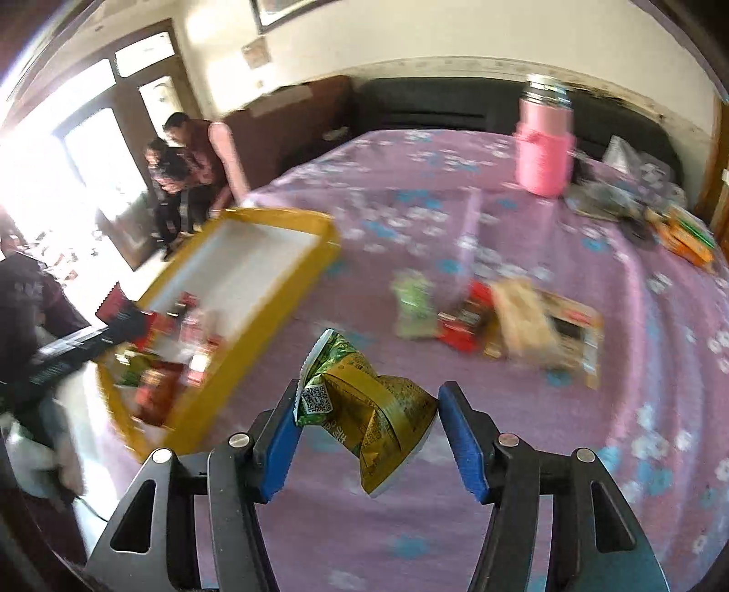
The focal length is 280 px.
What's the distance to the spot at <441, 429> from the camera position?

about 0.18 m

How far is the green-gold packet seen at <364, 401> from me, looking through this camera?

about 0.09 m

What's the camera's distance to the spot at <295, 192>?

about 0.39 m

Let me know the depth of the spot at <272, 112>.

about 1.07 m

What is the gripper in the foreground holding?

A shiny green and gold packet.

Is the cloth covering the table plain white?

No, it is not.

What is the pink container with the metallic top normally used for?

It is normally used for carrying and storing drinks.

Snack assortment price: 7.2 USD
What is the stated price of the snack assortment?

7.2 USD

